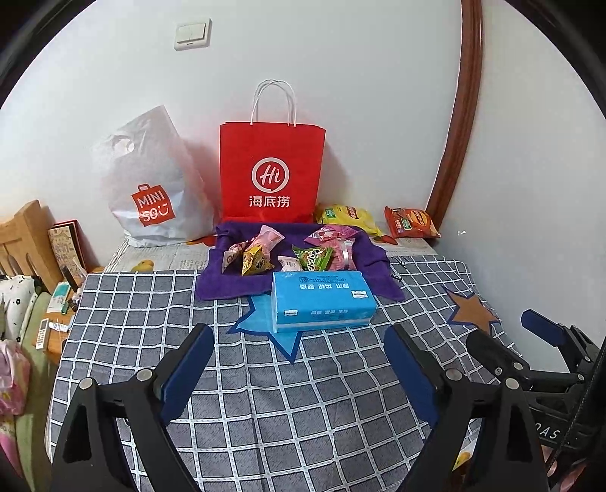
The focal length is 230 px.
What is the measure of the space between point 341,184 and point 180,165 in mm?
443

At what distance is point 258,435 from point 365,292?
0.852 feet

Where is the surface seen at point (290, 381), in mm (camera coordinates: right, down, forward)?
(-10, 158, 283)

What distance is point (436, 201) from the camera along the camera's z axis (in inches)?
27.46

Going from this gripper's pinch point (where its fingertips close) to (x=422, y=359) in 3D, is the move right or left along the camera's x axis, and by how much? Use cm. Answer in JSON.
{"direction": "right", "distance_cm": 5.0}

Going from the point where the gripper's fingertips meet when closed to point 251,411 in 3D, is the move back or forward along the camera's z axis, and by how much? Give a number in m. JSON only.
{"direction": "forward", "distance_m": 0.106}

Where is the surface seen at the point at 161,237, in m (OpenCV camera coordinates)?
(-0.327, -0.059, 0.488)

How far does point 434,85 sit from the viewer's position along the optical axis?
1.503 feet

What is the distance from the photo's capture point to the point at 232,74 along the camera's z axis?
0.401m

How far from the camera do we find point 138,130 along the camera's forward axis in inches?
11.75

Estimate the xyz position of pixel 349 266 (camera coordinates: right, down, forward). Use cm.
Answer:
(10.1, 0.7, 44.9)

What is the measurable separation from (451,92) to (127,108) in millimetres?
943

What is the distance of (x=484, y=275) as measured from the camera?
54.0 cm

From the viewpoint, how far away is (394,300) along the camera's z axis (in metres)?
0.432

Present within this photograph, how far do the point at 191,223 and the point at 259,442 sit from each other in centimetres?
45.9

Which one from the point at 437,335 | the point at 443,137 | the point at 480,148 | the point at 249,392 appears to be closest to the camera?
the point at 249,392

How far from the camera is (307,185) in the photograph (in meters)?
0.522

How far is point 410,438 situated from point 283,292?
0.285m

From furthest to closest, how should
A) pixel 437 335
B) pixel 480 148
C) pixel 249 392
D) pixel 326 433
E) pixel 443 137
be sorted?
1. pixel 443 137
2. pixel 480 148
3. pixel 437 335
4. pixel 249 392
5. pixel 326 433

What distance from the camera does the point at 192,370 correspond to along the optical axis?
0.274ft

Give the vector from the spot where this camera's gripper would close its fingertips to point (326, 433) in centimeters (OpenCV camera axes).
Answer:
(3.4, 17.2, 9.5)

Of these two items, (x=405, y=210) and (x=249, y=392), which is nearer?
(x=249, y=392)

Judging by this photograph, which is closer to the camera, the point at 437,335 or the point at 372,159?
the point at 437,335

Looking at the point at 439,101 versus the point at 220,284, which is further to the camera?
the point at 439,101

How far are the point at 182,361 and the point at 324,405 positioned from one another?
237mm

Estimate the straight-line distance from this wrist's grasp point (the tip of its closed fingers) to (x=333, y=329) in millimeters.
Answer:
254

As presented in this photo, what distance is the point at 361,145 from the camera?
1.908 feet
